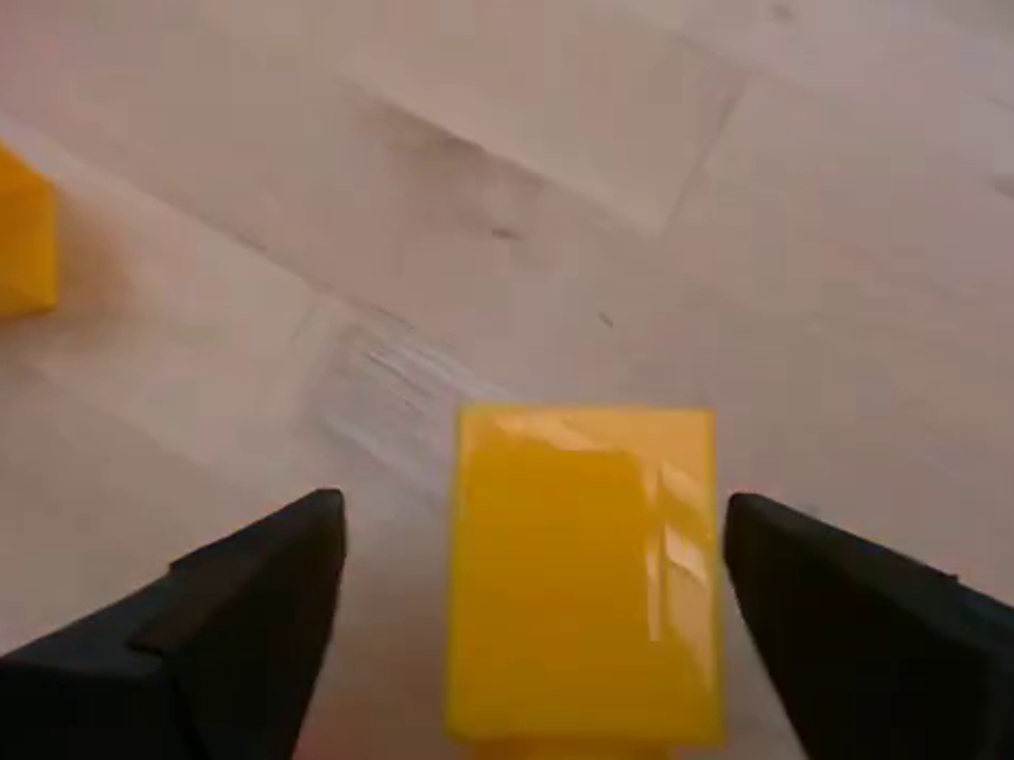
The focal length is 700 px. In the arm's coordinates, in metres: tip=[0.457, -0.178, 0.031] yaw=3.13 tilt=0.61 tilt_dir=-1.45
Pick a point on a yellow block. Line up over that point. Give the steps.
Yellow block: pixel (583, 568)
Going straight down, the gripper lands at: (545, 511)
Offset right in the image: about 0.005 m
Offset up in the image: about -0.009 m
Image right, in the arm's axes = (cos(yaw), sin(yaw)) = (cos(3.13), sin(3.13)) = (-1.000, 0.012)
Image up, in the arm's axes = (-sin(yaw), cos(yaw)) = (-0.012, -1.000)
Move = offset right * image right + offset up * image up = 0.005 * (-1.000, 0.012) + (-0.009) * (-0.012, -1.000) = (-0.005, 0.009) m
Target = tip + move = (0.457, -0.178) + (-0.005, 0.009) = (0.452, -0.169) m
Distance to move = sqrt((-0.005)^2 + 0.009^2) = 0.010 m
Lined up before moving (within 0.02 m)? 0.010 < 0.02, so yes
